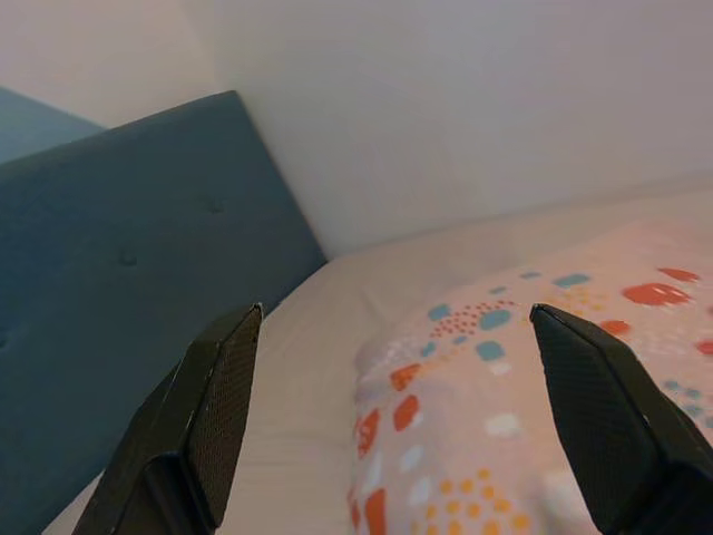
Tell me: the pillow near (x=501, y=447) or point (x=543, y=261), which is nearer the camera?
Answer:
the pillow near (x=501, y=447)
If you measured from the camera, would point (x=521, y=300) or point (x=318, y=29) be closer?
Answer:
point (x=521, y=300)
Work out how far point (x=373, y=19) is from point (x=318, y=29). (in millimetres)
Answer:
approximately 116 mm
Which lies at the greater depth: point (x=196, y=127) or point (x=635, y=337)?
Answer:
point (x=196, y=127)
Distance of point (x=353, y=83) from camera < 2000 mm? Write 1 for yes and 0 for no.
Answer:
1
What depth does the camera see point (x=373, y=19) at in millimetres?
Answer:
approximately 811 mm
